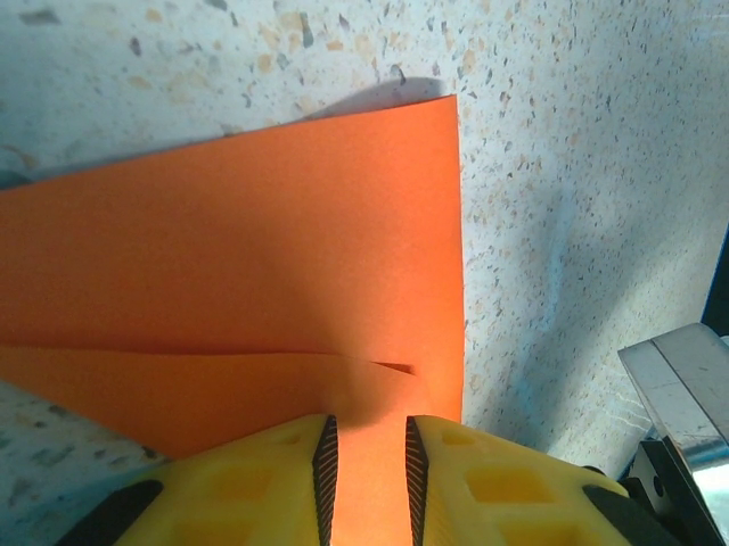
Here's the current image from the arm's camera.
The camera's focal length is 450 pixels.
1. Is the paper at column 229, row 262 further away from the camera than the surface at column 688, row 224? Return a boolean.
false
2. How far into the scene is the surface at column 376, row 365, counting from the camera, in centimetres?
That's 10 centimetres.
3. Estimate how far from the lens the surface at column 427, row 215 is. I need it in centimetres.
Close to 10 centimetres.
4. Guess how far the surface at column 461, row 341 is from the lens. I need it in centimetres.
That's 12 centimetres.
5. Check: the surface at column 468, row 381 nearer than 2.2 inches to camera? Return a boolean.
false
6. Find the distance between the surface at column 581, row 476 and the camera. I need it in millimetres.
The surface at column 581, row 476 sits about 64 millimetres away.
